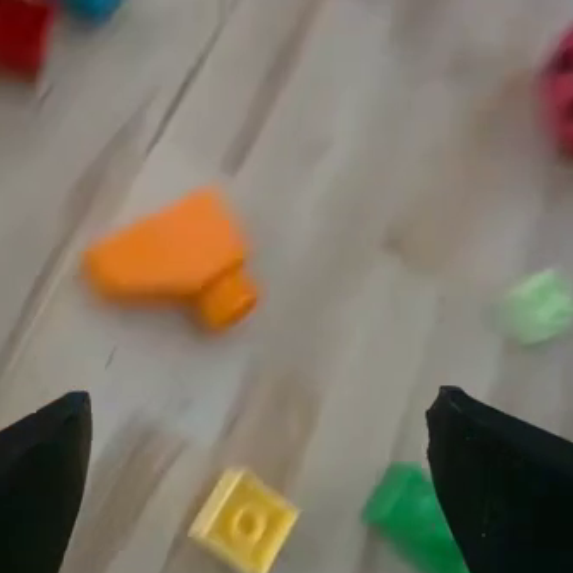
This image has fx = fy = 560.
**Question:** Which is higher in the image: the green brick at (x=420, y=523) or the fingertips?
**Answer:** the fingertips

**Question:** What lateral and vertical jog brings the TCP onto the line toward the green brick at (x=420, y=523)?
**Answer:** right: 84 mm, down: 114 mm

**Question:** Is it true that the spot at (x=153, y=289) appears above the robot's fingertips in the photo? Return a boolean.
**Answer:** true

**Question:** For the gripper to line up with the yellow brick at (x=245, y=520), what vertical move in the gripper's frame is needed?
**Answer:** down: 103 mm

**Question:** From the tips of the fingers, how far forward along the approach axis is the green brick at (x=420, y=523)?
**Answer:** 102 mm

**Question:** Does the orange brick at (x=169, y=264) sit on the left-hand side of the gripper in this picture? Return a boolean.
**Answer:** true

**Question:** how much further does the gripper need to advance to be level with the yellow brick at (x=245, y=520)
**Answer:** 91 mm

